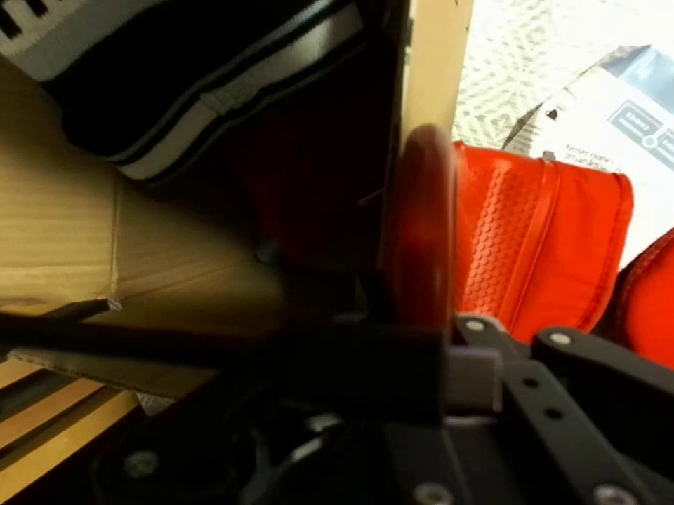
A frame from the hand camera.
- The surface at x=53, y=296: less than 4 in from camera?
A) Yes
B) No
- B
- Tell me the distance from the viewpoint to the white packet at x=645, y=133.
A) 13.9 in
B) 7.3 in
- A
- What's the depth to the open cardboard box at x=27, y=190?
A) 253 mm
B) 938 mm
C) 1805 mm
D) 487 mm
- A
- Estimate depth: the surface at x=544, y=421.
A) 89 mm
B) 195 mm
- A
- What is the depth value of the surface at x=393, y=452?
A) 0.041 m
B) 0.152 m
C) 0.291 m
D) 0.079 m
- D
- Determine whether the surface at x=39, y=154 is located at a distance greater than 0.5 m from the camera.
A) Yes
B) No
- B
